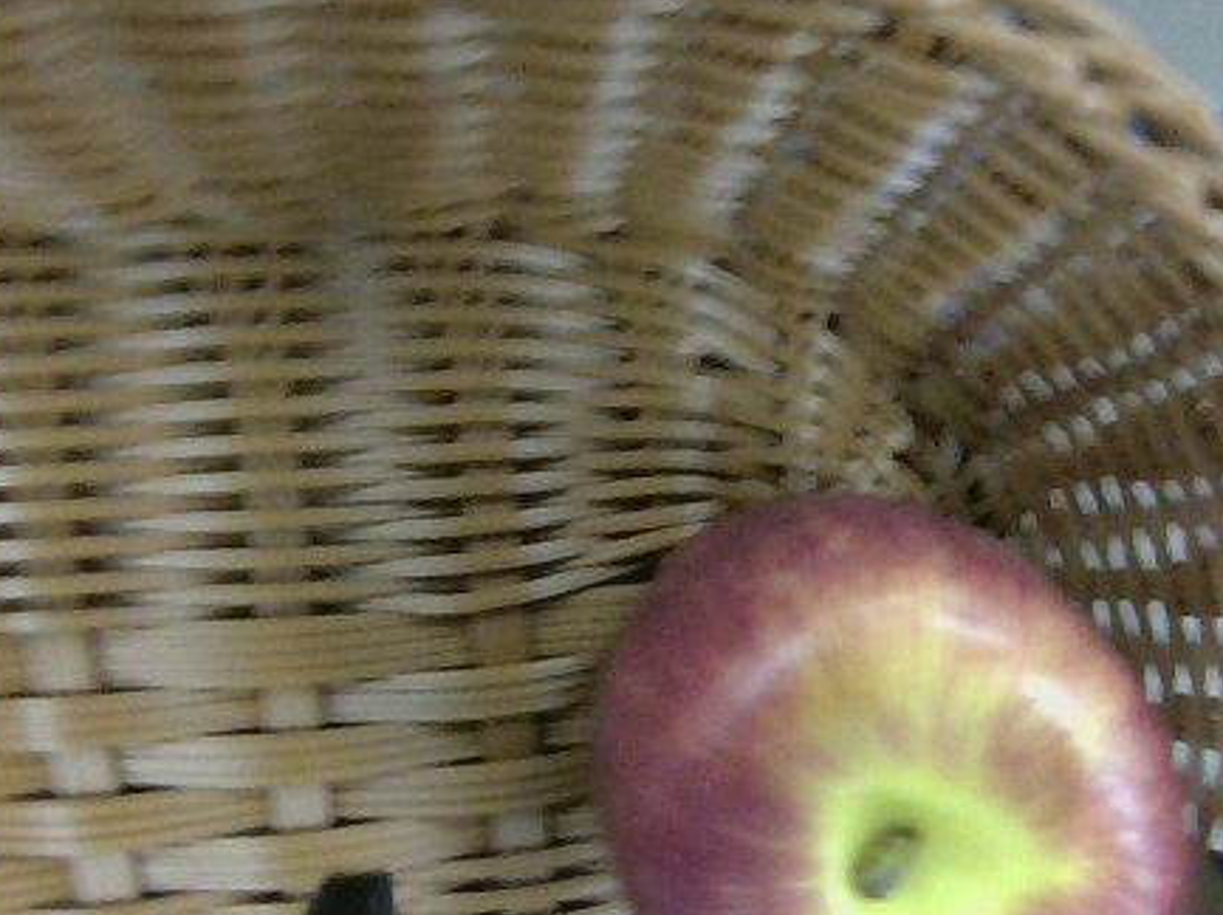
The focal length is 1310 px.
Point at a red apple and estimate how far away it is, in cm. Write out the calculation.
Location: (893, 803)
Edge pixels: (632, 910), (1138, 685)
Span in pixels = sqrt((1138 - 632)^2 + (910 - 685)^2) = 554 px
True span: about 7.5 cm
Depth = focal length * true span / span in pixels = 1310 * 7.5 / 554 = 17.7 cm
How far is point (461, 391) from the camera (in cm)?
21.3
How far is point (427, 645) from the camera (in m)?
0.213
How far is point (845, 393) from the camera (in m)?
0.227
